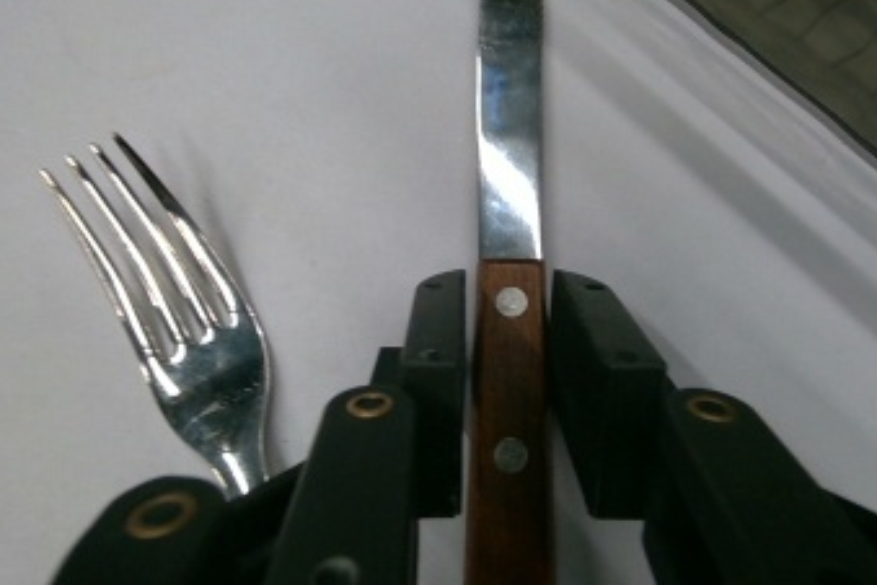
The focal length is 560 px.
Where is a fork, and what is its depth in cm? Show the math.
Location: (192, 330)
Endpoints: (130, 338), (233, 285)
Size in the image = sqrt((233 - 130)**2 + (338 - 285)**2) = 116 px
True size ~ 2.3 cm
Depth = focal length * true size / size in the image = 560 * 2.3 / 116 = 11.1 cm
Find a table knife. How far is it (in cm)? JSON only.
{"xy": [510, 474], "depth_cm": 7.9}
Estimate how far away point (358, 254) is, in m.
0.118
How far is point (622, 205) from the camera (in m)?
0.119
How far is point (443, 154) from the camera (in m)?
0.124
